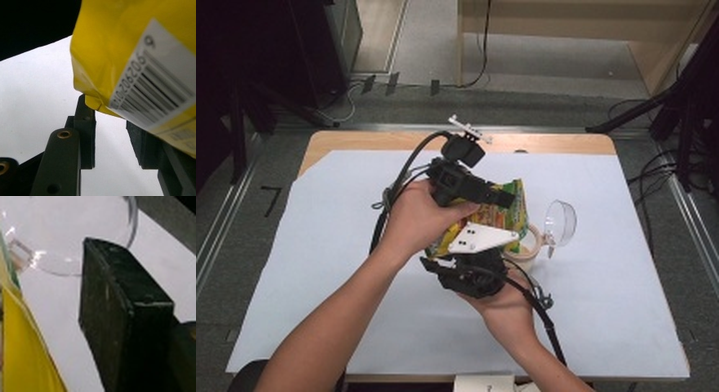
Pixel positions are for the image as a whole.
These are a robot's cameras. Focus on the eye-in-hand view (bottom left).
Q: Estimate how far from the lens pixel (x=194, y=234) is.
A: approximately 164.1 cm
Q: How much more remote from the camera is pixel (x=180, y=286) than pixel (x=131, y=228)?
A: approximately 26.3 cm
Q: Pick the farther one: pixel (x=133, y=279) or pixel (x=126, y=230).
A: pixel (x=126, y=230)
Q: distance from camera to pixel (x=32, y=206)?
A: approximately 20.8 cm
Q: Please tell me the depth of pixel (x=30, y=208) as seen from the camera.
A: approximately 20.8 cm
Q: Give an estimate of the distance between pixel (x=32, y=206) and pixel (x=131, y=228).
A: approximately 5.1 cm
